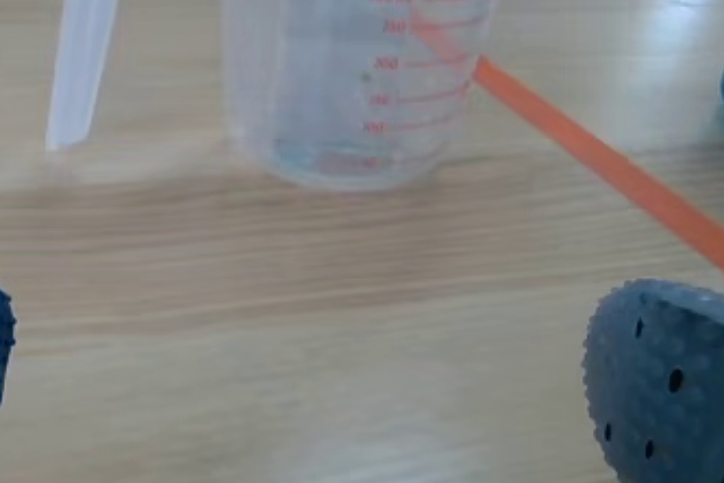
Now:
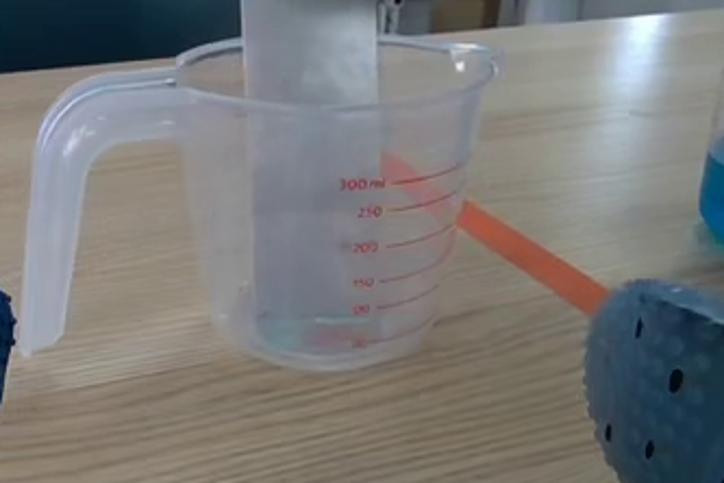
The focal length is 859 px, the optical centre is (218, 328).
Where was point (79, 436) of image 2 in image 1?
[97, 223]
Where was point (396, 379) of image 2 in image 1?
[402, 206]
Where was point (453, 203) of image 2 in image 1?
[477, 33]
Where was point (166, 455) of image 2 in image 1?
[178, 246]
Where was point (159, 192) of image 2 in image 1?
[190, 27]
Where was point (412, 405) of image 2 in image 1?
[414, 228]
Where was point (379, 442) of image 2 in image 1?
[379, 255]
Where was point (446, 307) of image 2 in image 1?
[459, 152]
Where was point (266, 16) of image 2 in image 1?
out of view
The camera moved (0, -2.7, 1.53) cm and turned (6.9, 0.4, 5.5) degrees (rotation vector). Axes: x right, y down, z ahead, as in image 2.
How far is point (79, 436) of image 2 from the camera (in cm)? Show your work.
Match in image 1: (97, 223)
Lens distortion: small
Without the rotation = (97, 223) rotated by (-6.9, -0.4, -5.5) degrees = (87, 339)
Disparity in y = 339 - 436 = -97 px
Pixels from centre = 339 - 328 = 11 px
Depth = (focal length · move down - pixels from centre · move ahead) / disparity = (859 · (-2.7) - 11 · 1.53) / (-97) = (-2319.3 - 16.83) / (-97) = -2336.13 / (-97) = 24.1 cm
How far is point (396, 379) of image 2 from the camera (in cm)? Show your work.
Match in image 1: (402, 206)
Lens distortion: small
Without the rotation = (402, 206) rotated by (-6.9, -0.4, -5.5) degrees = (386, 294)
Disparity in y = 294 - 379 = -85 px
Pixels from centre = 294 - 328 = -34 px
Depth = (focal length · move down - pixels from centre · move ahead) / disparity = (859 · (-2.7) - (-34) · 1.53) / (-85) = (-2319.3 - (-52.02)) / (-85) = -2267.28 / (-85) = 26.7 cm
